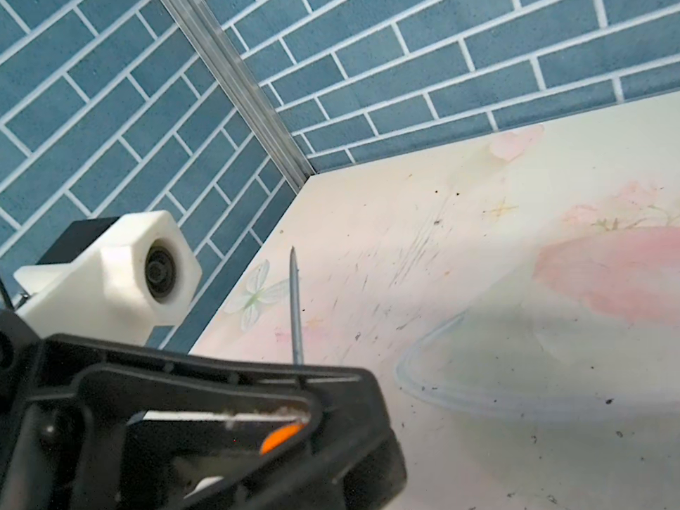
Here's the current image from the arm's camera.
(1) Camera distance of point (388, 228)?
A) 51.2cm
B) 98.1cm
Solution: A)
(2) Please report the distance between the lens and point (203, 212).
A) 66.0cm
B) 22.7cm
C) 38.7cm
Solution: A)
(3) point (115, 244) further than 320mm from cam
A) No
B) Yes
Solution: A)
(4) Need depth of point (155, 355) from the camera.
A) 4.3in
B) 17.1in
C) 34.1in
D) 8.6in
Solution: A)
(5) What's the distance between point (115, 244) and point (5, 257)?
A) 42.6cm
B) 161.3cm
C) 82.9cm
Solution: A)
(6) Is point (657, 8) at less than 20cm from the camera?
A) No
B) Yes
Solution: A)
